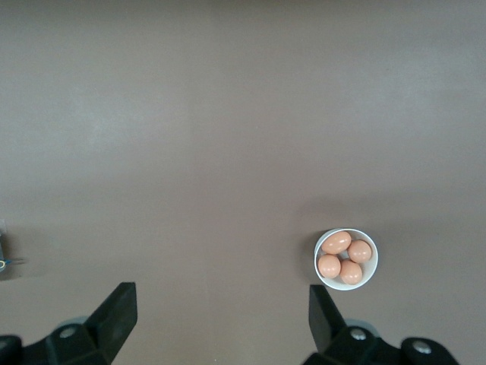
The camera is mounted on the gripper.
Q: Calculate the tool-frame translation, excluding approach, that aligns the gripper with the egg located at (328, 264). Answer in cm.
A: right 16.6 centimetres and down 12.8 centimetres
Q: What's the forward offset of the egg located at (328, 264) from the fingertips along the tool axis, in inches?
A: 13.9 inches
